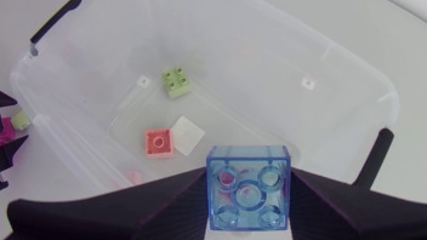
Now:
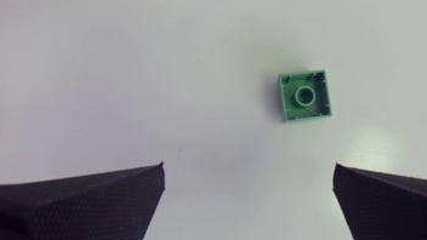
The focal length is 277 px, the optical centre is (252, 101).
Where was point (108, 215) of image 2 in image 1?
on the gripper
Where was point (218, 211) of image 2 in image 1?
out of view
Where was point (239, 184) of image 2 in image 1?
out of view
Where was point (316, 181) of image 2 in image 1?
out of view
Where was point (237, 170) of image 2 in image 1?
out of view
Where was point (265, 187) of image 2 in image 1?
out of view
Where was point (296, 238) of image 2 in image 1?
out of view
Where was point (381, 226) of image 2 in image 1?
on the gripper
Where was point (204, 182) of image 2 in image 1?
out of view
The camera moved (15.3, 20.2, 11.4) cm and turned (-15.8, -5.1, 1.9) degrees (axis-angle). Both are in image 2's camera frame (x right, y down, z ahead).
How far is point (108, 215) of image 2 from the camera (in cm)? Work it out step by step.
Match in image 1: it moves with the camera, so can't triangulate
Depth by eye ≈ 6.4 cm
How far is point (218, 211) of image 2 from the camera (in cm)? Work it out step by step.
Match in image 1: out of view, so can't triangulate
Depth by eye ≈ 19.0 cm
